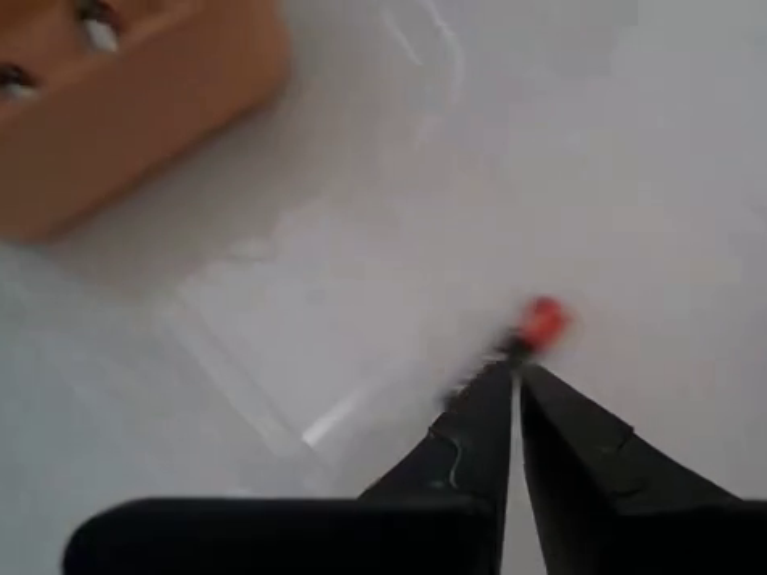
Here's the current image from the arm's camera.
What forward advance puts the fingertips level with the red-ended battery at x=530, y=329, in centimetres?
That'd be 6 centimetres.

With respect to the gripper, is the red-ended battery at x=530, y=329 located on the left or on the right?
Right, as far as I can tell.

